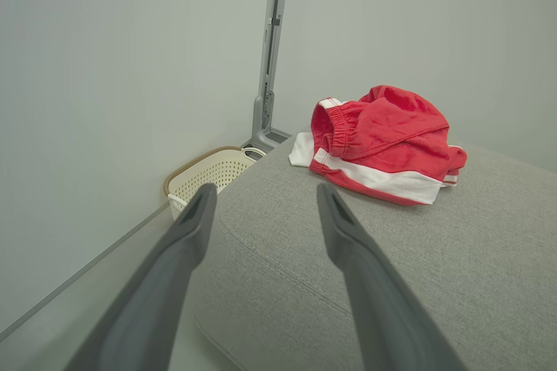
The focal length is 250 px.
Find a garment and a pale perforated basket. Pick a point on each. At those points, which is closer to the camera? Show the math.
Garment: at (374, 147), depth: about 31.6 cm
Pale perforated basket: at (216, 168), depth: about 79.5 cm
Compare the depths: 31.6 < 79.5
Closer to the camera: garment
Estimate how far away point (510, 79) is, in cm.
63.5
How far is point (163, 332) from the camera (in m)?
0.06
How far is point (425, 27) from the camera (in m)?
0.69
